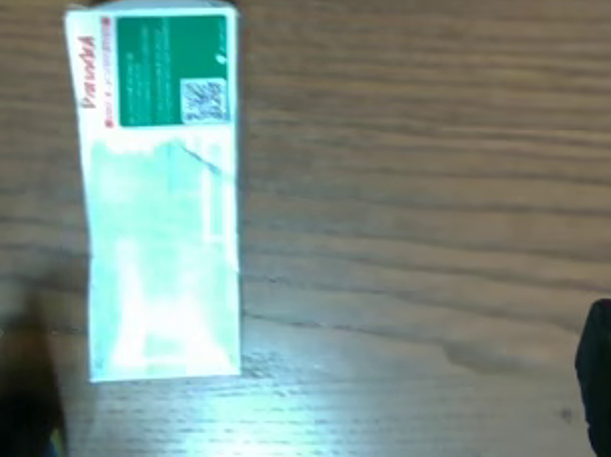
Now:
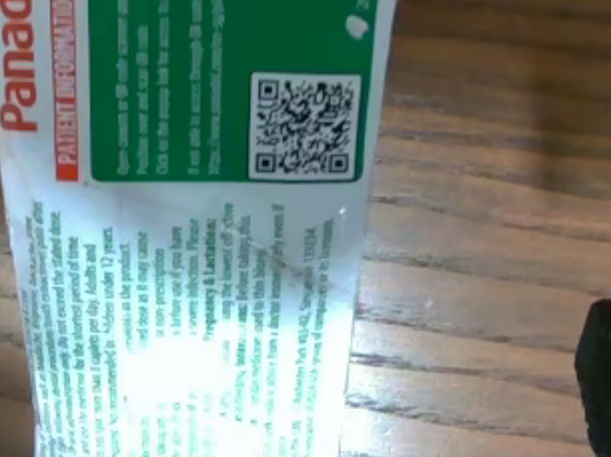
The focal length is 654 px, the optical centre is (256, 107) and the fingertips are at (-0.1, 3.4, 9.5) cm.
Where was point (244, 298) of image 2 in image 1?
[185, 178]
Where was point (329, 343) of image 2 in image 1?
[225, 199]
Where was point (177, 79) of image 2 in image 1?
[152, 84]
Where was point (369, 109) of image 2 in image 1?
[229, 92]
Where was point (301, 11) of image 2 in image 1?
[198, 54]
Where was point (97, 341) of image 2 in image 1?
[122, 201]
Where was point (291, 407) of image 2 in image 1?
[211, 234]
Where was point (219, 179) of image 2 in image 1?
[171, 124]
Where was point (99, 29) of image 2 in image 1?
[121, 65]
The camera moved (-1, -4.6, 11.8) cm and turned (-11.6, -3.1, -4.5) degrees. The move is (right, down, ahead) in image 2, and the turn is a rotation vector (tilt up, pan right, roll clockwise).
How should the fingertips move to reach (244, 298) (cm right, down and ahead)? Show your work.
Same point in image 1: (185, 178)
Lens distortion: small
Corrected for the turn = (185, 178) rotated by (11.6, 3.1, 4.5) degrees = (221, 41)
Disparity in y = 41 - 298 = -257 px
Pixels from centre = 41 - 107 = -66 px
Depth = (focal length * move down - pixels from centre * move ahead) / disparity = (654 * (-4.6) - (-66) * 11.8) / (-257) = (-3008.4 - (-778.8)) / (-257) = -2229.6 / (-257) = 8.7 cm
Right of the camera = (x - centre x) * depth / focal length = (244 - 256) * 8.7 / 654 = -0.2 cm
Down from the camera = (y - centre y) * depth / focal length = (298 - 107) * 8.7 / 654 = 2.5 cm
From the fingertips = (right, down, depth) - fingertips = (-0.2, 2.5, 8.7) - (-0.1, 3.4, 9.5) = (-0.1, -0.9, -0.8) cm
Between the fingers? maybe
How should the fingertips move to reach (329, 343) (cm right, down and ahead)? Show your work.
Same point in image 1: (225, 199)
Lens distortion: small
Corrected for the turn = (225, 199) rotated by (11.6, 3.1, 4.5) degrees = (259, 65)
Disparity in y = 65 - 343 = -278 px
Pixels from centre = 65 - 107 = -42 px
Depth = (focal length * move down - pixels from centre * move ahead) / disparity = (654 * (-4.6) - (-42) * 11.8) / (-278) = (-3008.4 - (-495.6)) / (-278) = -2512.8 / (-278) = 9.0 cm
Right of the camera = (x - centre x) * depth / focal length = (329 - 256) * 9.0 / 654 = 1.0 cm
Down from the camera = (y - centre y) * depth / focal length = (343 - 107) * 9.0 / 654 = 3.2 cm
From the fingertips = (right, down, depth) - fingertips = (1.0, 3.2, 9.0) - (-0.1, 3.4, 9.5) = (1.1, -0.2, -0.5) cm
Between the fingers? yes
